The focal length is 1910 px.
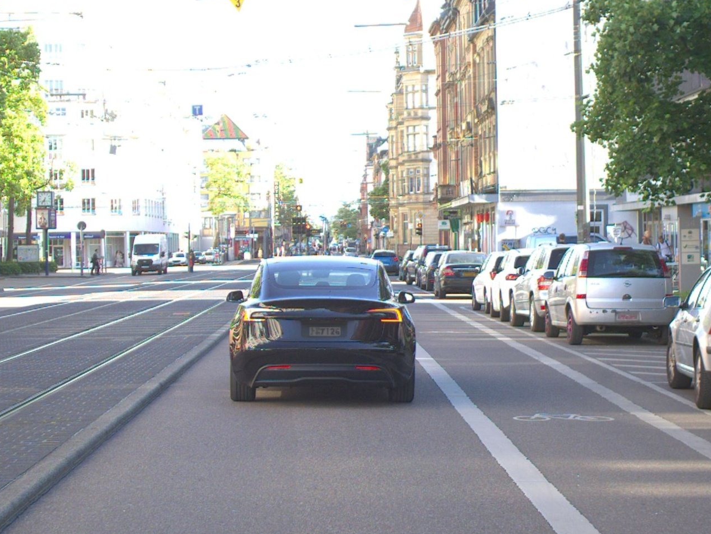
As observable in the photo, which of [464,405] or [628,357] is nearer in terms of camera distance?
[464,405]

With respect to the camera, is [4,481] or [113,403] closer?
[4,481]

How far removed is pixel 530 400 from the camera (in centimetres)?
2008

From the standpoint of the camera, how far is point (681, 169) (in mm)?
44847

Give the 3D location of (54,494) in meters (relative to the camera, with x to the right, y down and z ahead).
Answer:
(-1.86, 1.40, 11.83)

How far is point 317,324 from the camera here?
702 inches

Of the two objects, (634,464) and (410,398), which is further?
(410,398)

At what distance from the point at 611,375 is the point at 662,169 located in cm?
2158

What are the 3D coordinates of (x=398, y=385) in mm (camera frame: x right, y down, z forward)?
(405, 1103, 17956)

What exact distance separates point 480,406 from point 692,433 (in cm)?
316

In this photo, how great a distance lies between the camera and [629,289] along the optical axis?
3000 centimetres

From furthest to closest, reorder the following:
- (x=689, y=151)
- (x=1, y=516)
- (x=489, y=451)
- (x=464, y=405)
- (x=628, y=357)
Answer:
(x=689, y=151)
(x=628, y=357)
(x=464, y=405)
(x=489, y=451)
(x=1, y=516)

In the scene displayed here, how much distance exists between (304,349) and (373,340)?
651 mm

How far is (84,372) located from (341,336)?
6.96 meters

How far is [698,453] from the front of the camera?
15110mm

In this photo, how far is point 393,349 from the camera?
58.6 feet

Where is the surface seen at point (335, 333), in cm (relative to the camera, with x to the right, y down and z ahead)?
(-19, 62, 1787)

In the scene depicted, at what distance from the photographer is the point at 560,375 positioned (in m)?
24.1

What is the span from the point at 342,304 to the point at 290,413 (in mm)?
1366

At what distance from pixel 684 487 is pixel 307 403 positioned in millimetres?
5538

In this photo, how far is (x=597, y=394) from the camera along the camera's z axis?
21.0 metres

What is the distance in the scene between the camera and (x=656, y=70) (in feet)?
148

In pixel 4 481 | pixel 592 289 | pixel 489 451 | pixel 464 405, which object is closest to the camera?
pixel 4 481
